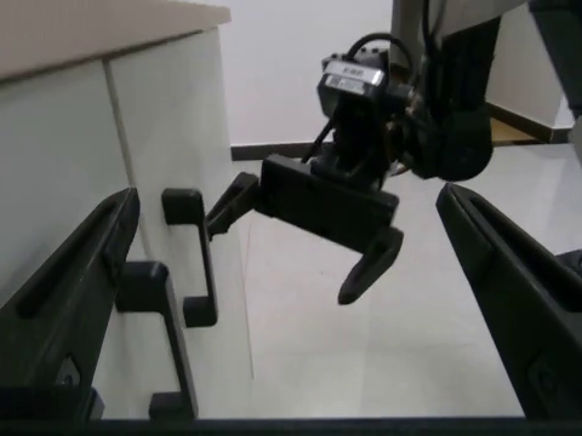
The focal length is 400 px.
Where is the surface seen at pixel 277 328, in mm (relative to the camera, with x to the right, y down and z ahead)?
(-36, 285, 1017)

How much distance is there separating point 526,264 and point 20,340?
0.111m

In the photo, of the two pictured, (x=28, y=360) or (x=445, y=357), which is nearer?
(x=28, y=360)

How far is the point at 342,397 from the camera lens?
0.835 m

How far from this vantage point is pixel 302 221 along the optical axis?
13.34 inches

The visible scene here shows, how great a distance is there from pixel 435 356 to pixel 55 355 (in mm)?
990

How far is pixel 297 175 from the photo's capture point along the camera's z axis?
0.324 meters

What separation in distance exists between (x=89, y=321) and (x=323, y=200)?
0.248m

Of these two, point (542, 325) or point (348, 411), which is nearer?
point (542, 325)

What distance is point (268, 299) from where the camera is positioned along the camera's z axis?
1.120m

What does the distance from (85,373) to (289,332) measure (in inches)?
37.56

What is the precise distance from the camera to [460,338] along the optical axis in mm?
991

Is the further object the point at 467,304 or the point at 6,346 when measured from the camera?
the point at 467,304

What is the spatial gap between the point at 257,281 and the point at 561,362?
1136 millimetres

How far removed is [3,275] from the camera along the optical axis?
0.098 meters

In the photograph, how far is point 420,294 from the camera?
114.5cm

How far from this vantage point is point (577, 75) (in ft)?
1.214

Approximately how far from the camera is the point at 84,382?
0.085 metres

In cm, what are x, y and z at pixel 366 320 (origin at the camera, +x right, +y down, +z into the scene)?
(19.6, 26.6, 104.4)

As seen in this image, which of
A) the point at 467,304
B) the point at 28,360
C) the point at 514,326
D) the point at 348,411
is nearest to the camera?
the point at 28,360

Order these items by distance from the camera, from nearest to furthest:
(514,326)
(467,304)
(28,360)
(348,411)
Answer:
(28,360) < (514,326) < (348,411) < (467,304)

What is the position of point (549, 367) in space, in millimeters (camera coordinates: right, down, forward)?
(53, 31, 84)
